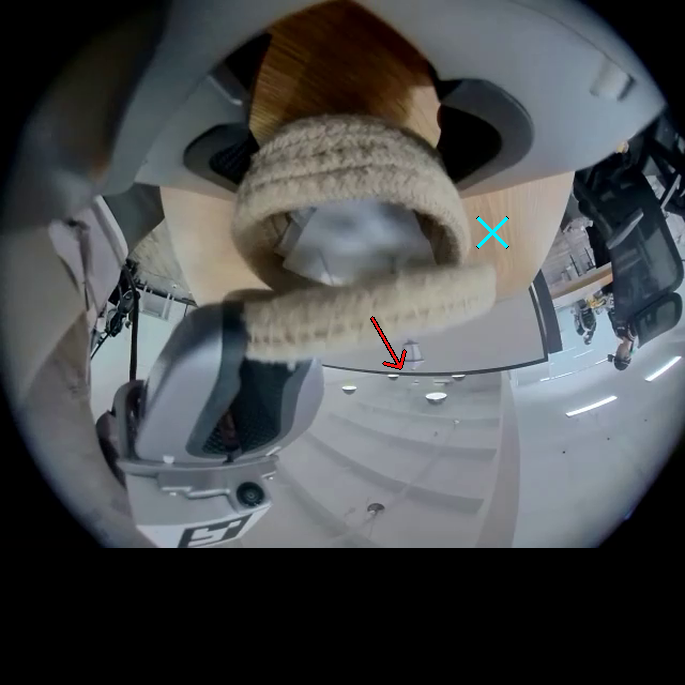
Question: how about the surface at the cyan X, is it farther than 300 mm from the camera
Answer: no

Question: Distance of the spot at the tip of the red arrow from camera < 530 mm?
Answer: no

